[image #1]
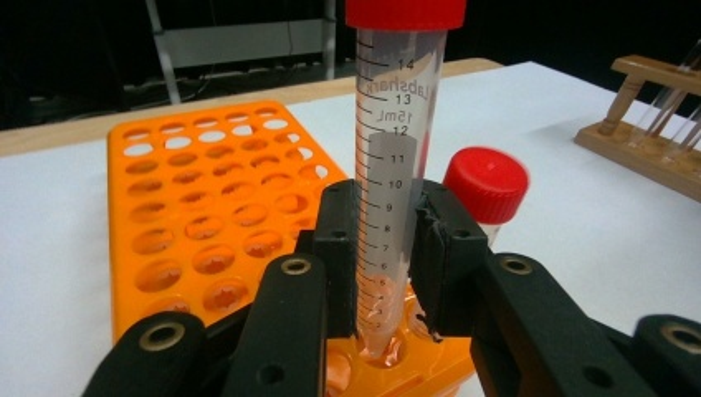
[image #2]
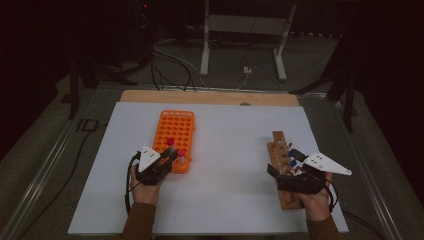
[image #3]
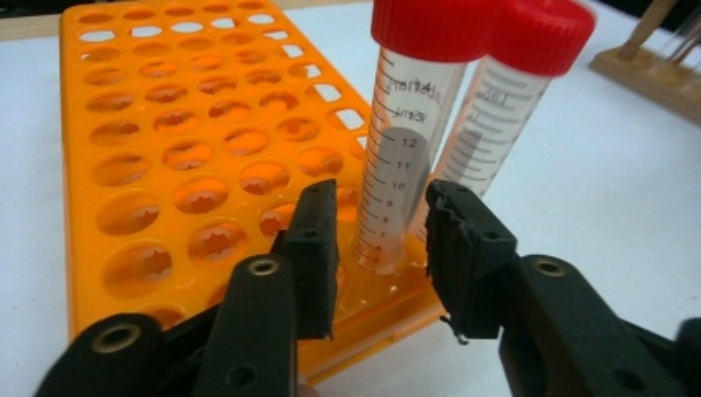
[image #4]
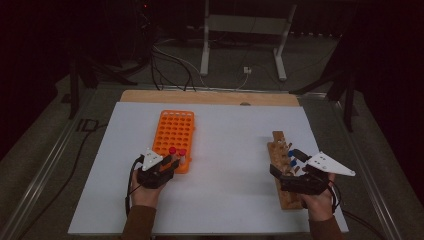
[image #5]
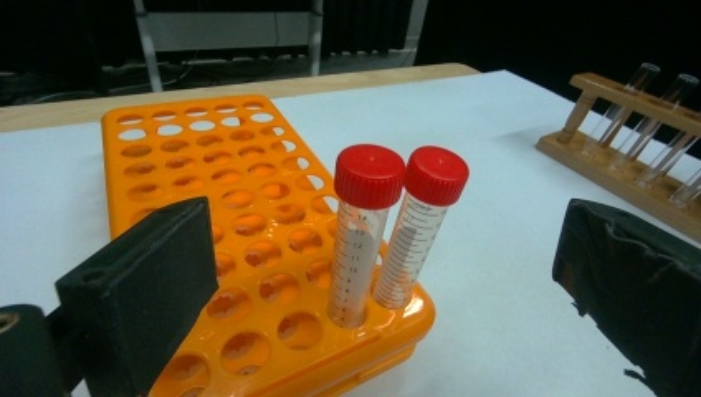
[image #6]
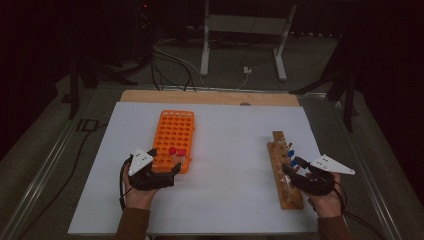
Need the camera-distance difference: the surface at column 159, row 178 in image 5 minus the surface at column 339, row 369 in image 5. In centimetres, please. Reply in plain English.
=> Compared with the surface at column 339, row 369 in image 5, the surface at column 159, row 178 in image 5 is farther from the lens by 6.9 cm.
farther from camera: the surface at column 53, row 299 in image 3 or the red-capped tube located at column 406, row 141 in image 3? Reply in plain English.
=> Seen from the camera, of the surface at column 53, row 299 in image 3 and the red-capped tube located at column 406, row 141 in image 3 the further one is the surface at column 53, row 299 in image 3.
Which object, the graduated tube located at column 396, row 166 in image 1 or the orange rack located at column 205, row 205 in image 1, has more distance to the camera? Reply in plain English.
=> Looking at the graduated tube located at column 396, row 166 in image 1 and the orange rack located at column 205, row 205 in image 1, the one further back is the orange rack.
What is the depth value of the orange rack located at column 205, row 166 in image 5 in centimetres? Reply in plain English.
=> The camera is separated from the orange rack located at column 205, row 166 in image 5 by 22.6 cm.
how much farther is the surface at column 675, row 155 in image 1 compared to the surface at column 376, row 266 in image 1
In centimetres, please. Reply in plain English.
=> The difference in camera distance, the surface at column 675, row 155 in image 1 minus the surface at column 376, row 266 in image 1, is 24.2 cm.
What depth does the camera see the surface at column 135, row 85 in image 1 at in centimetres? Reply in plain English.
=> The distance between the lens and the surface at column 135, row 85 in image 1 is 183.0 cm.
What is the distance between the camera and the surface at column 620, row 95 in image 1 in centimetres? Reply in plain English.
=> Looking through the camera, the surface at column 620, row 95 in image 1 is about 33.4 cm away.
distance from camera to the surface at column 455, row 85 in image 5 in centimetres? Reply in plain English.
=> The surface at column 455, row 85 in image 5 has a depth from the camera of 53.2 cm.
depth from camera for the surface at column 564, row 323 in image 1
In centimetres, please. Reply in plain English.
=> The estimated depth of the surface at column 564, row 323 in image 1 from the camera is 5.5 cm.
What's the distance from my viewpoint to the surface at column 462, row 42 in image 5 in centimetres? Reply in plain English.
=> The distance from the camera to the surface at column 462, row 42 in image 5 is 134.7 cm.
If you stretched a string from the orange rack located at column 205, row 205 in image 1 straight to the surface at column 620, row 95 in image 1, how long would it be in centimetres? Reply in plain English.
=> As the crow flies, the orange rack located at column 205, row 205 in image 1 to the surface at column 620, row 95 in image 1 is 37.5 cm.
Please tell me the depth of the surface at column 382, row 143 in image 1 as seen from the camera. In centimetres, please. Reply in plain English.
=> The camera is separated from the surface at column 382, row 143 in image 1 by 6.8 cm.
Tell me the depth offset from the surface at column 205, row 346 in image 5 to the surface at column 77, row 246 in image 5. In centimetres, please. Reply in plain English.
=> The camera's distance to the surface at column 77, row 246 in image 5 is greater than its distance to the surface at column 205, row 346 in image 5 by 8.6 cm.
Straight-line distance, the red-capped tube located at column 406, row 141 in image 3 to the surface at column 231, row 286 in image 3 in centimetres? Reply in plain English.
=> The distance from the red-capped tube located at column 406, row 141 in image 3 to the surface at column 231, row 286 in image 3 is 4.1 cm.
